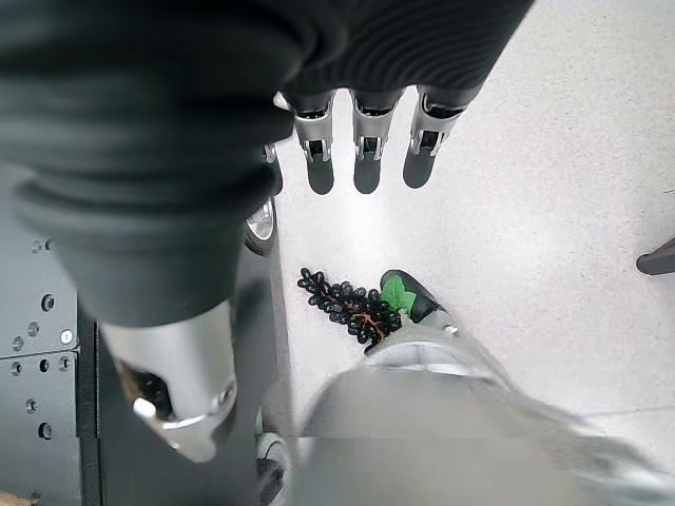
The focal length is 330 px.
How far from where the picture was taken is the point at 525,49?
2.057 ft

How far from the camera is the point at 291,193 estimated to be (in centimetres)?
70.0

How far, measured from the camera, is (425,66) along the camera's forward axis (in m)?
0.083

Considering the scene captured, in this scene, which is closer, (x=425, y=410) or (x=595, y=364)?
(x=425, y=410)

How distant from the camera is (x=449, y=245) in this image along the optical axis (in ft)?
2.029

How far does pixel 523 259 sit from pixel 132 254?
0.658 m

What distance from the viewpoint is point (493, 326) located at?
0.586 metres

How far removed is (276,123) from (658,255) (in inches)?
26.86

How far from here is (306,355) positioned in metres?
0.652

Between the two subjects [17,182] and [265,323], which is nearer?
[17,182]

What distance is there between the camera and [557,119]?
60.1 cm

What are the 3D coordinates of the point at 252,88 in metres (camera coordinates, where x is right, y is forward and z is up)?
(-0.011, 0.053, 0.029)

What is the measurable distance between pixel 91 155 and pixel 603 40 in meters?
0.874

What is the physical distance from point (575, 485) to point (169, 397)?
154 millimetres

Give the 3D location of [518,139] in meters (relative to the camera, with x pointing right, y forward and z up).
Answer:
(0.360, 0.613, 0.237)

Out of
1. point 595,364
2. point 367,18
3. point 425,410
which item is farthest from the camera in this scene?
point 595,364

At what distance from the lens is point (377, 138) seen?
0.526 ft

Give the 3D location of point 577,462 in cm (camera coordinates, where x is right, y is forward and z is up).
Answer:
(11.7, 15.2, -8.9)

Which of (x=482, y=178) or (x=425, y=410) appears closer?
(x=425, y=410)

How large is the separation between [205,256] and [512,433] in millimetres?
170

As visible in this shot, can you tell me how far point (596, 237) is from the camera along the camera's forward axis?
56.7 centimetres

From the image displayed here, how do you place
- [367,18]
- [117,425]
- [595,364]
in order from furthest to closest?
[595,364] → [117,425] → [367,18]

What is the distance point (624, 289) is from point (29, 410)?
0.780 meters
